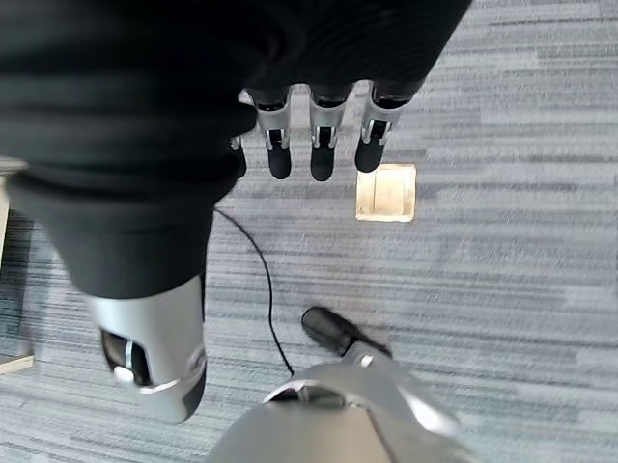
**Question:** Depth estimate for the point at (224, 208), please.
[a] 641 mm
[b] 1655 mm
[c] 1030 mm
[d] 399 mm
**Answer:** a

**Question:** What distance is the point at (278, 322) from the camera at?
[a] 610 mm
[b] 415 mm
**Answer:** a

**Question:** Please report the distance between the lens and the point at (483, 317).
[a] 308 mm
[b] 549 mm
**Answer:** b

**Question:** Give the depth of the point at (547, 198) relative to the camera.
[a] 546 mm
[b] 379 mm
[c] 787 mm
**Answer:** a

**Question:** Compare the depth of the point at (602, 143) and the point at (82, 382). Which is farther?
[a] the point at (602, 143)
[b] the point at (82, 382)
**Answer:** b

**Question:** How far back from the lens is the point at (494, 376)?
[a] 255 mm
[b] 119 mm
[c] 544 mm
**Answer:** c

